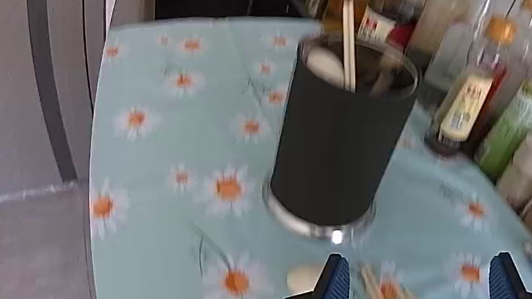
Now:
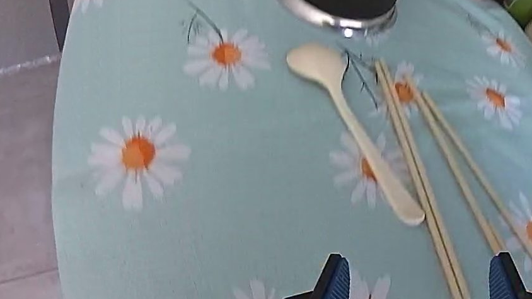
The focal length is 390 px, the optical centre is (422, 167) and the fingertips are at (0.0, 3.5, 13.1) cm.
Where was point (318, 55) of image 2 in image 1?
[311, 272]
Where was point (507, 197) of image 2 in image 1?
out of view
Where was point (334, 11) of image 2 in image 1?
[320, 222]
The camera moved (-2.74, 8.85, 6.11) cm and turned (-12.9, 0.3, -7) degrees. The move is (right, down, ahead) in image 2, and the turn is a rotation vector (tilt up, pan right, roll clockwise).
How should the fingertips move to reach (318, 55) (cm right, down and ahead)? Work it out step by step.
Match in image 1: (311, 272)
Lens distortion: too large to triangulate
Depth by eye: about 26.1 cm
Right of the camera: about -7.4 cm
Down from the camera: about -7.9 cm
Offset = (right, down, depth) - fingertips = (-7.4, -7.9, 26.1) - (0.0, 3.5, 13.1) = (-7.4, -11.4, 13.0) cm
Between the fingers? no
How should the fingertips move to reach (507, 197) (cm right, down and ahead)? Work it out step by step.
Match in image 1: out of view, so can't triangulate
Depth by eye: about 29.0 cm
Right of the camera = (x - centre x) * depth / focal length = (507 - 422) * 29.0 / 390 = 6.3 cm
Down from the camera = (y - centre y) * depth / focal length = (197 - 167) * 29.0 / 390 = 2.2 cm
Offset = (right, down, depth) - fingertips = (6.3, 2.2, 29.0) - (0.0, 3.5, 13.1) = (6.3, -1.3, 15.9) cm
Between the fingers? no
